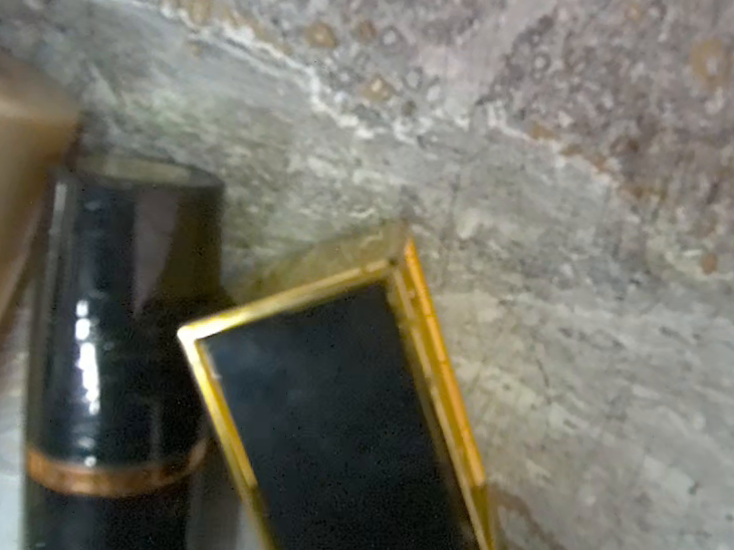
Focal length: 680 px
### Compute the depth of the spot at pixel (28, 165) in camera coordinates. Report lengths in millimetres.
80

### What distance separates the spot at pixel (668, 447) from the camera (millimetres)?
89

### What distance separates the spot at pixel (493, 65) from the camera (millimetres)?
81

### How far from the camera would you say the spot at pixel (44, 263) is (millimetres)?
80

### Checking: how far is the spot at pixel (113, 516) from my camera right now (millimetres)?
83

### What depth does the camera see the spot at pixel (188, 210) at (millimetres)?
77

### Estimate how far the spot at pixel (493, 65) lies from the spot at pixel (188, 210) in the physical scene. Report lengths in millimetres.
39

